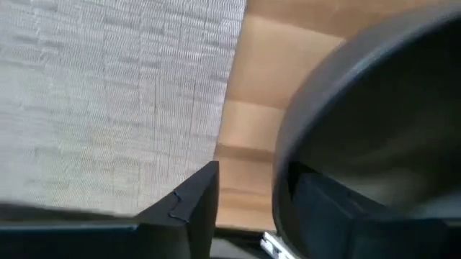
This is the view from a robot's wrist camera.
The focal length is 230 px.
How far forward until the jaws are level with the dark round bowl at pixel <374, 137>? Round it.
4 cm
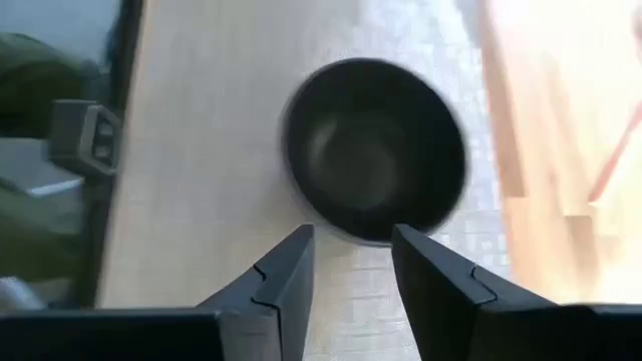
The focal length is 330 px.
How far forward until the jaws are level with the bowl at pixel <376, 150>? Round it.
20 cm
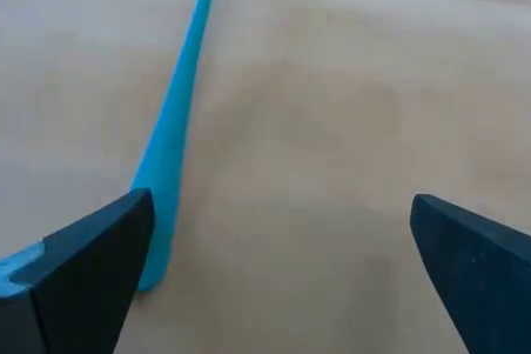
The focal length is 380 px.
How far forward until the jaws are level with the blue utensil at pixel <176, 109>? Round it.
2 cm
